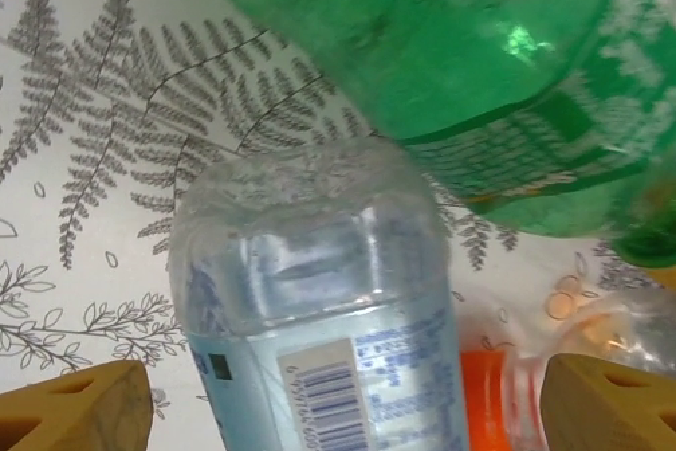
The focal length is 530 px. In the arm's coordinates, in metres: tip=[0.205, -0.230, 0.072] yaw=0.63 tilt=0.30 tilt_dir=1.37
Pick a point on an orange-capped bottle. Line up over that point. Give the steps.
Orange-capped bottle: pixel (502, 402)
Spot straight below the gripper: (335, 357)
Gap right in the picture ≈ 0.054 m
Gap up in the picture ≈ -0.042 m
Picture right, in the arm's axes = (cos(yaw), sin(yaw)) = (cos(0.63), sin(0.63)) = (0.808, 0.589)
Picture up, in the arm's axes = (-sin(yaw), cos(yaw)) = (-0.589, 0.808)
Move = gap right × picture right + gap up × picture up = 0.054 × (0.808, 0.589) + (-0.042) × (-0.589, 0.808) = (0.068, -0.002) m
New position = tip + move = (0.205, -0.230) + (0.068, -0.002) = (0.273, -0.232) m
Length of the move = √(0.068² + (-0.002)²) = 0.068 m
Lined up before moving (within 0.02 m)? 0.068 ≥ 0.02, so no
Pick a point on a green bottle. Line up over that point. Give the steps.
Green bottle: pixel (448, 39)
Spot straight below the gripper: (335, 357)
Gap right in the picture ≈ 0.020 m
Gap up in the picture ≈ 0.058 m
Picture right, in the arm's axes = (cos(yaw), sin(yaw)) = (cos(0.63), sin(0.63)) = (0.808, 0.589)
Picture up, in the arm's axes = (-sin(yaw), cos(yaw)) = (-0.589, 0.808)
Move = gap right × picture right + gap up × picture up = 0.020 × (0.808, 0.589) + 0.058 × (-0.589, 0.808) = (-0.018, 0.059) m
New position = tip + move = (0.205, -0.230) + (-0.018, 0.059) = (0.187, -0.171) m
Length of the move = √((-0.018)² + 0.059²) = 0.062 m
Lined up before moving (within 0.02 m)? 0.062 ≥ 0.02, so no
